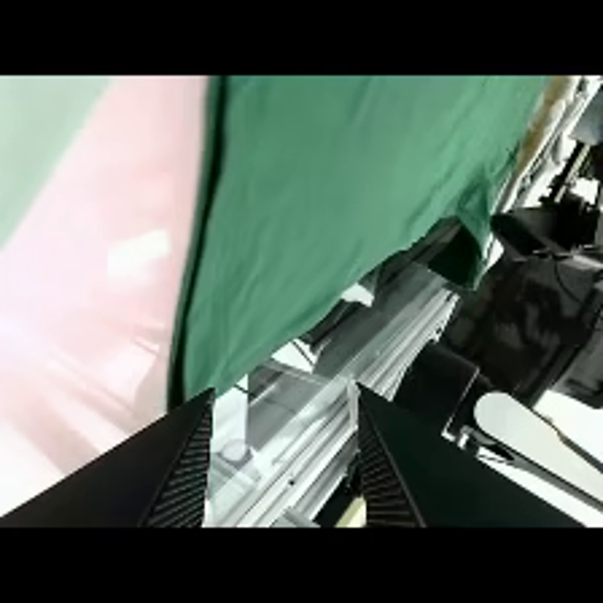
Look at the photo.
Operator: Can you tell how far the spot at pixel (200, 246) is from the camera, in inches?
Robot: Maybe 8.7 in.
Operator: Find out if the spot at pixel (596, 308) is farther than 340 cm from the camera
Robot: no
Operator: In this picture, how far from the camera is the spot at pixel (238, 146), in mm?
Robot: Its depth is about 206 mm.
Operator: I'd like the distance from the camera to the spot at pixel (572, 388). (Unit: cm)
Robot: 176.8 cm or so.
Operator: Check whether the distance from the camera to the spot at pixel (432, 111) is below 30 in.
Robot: yes
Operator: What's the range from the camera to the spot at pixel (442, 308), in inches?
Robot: Roughly 35.2 in from the viewpoint.
